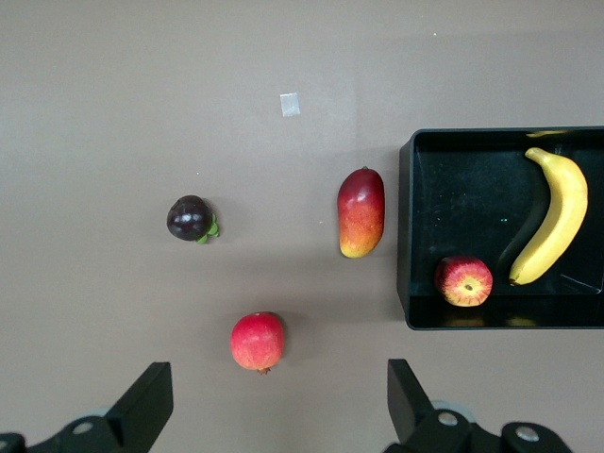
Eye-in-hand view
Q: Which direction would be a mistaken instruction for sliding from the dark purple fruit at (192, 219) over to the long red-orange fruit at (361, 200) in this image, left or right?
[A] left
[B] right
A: A
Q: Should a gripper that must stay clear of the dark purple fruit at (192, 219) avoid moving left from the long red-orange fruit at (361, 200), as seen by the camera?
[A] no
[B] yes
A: B
